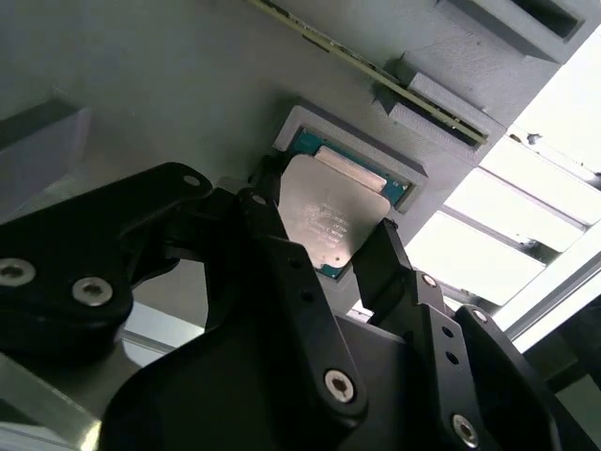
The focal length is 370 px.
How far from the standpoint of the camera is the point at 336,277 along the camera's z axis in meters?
0.161

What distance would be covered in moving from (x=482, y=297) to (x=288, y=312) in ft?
0.515

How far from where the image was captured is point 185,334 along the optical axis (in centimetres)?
21.5

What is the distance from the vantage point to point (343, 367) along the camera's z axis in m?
0.065

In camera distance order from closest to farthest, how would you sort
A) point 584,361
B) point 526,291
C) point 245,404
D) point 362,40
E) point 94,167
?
point 245,404 < point 362,40 < point 94,167 < point 526,291 < point 584,361

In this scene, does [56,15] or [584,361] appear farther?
[584,361]

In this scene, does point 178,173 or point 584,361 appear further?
point 584,361

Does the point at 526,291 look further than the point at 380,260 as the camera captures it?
Yes

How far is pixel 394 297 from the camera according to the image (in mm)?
121

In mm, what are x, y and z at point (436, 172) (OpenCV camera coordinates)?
(55, -20, 148)

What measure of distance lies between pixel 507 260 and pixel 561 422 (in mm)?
109

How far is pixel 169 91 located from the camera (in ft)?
0.449

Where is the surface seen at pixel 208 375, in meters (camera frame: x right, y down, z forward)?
(-0.015, 0.026, 0.062)

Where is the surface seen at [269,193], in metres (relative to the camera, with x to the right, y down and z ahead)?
(-0.010, -0.010, 0.120)

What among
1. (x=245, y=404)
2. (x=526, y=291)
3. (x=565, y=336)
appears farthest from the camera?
(x=565, y=336)

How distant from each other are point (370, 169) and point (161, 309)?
0.442 ft

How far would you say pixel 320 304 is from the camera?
78 millimetres

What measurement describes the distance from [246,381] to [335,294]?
0.407 ft

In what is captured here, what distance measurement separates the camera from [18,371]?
5.3 centimetres

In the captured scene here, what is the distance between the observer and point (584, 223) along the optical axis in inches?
6.57

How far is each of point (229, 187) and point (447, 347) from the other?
78 millimetres

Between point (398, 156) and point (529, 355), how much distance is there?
1.623 metres

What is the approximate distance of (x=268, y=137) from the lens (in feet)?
0.475
